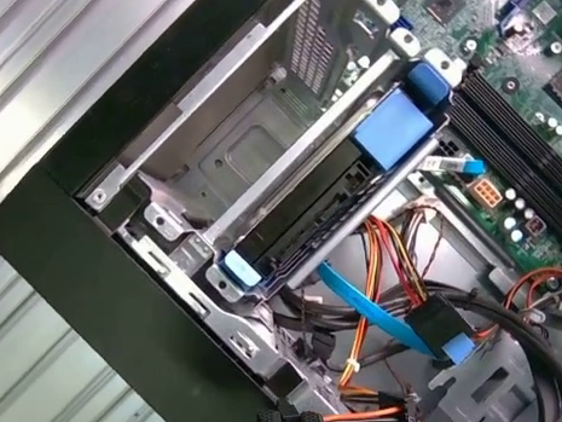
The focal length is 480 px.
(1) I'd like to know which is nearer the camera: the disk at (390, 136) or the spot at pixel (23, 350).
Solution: I'd say the disk at (390, 136).
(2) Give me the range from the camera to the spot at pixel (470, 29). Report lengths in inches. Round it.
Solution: The depth is 14 inches.
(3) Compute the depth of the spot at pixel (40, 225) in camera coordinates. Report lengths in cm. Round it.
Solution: The spot at pixel (40, 225) sits about 18 centimeters away.
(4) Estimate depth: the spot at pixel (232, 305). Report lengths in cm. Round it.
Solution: Estimated at 19 centimeters.
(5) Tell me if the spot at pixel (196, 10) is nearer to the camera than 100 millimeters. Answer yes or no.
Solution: No.
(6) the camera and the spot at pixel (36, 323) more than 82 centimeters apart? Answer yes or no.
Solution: No.
